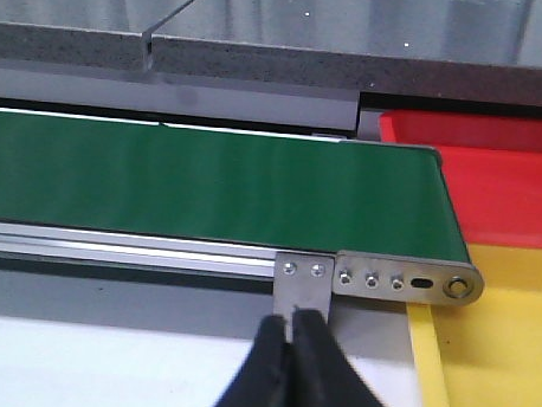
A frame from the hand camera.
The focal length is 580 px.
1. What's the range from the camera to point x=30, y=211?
34.4 centimeters
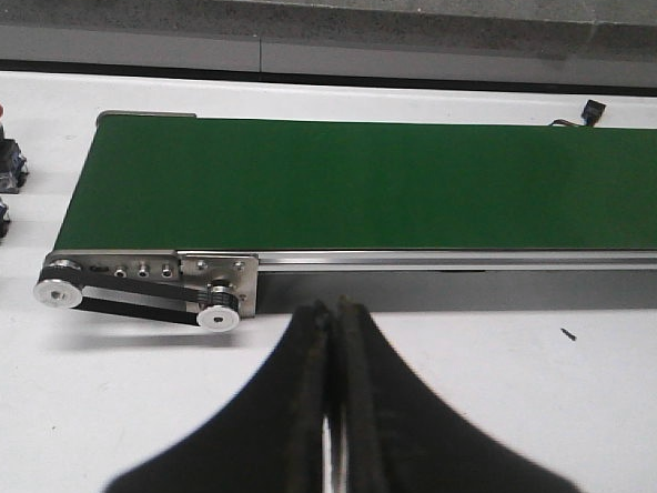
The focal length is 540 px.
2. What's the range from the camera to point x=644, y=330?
43.3 centimeters
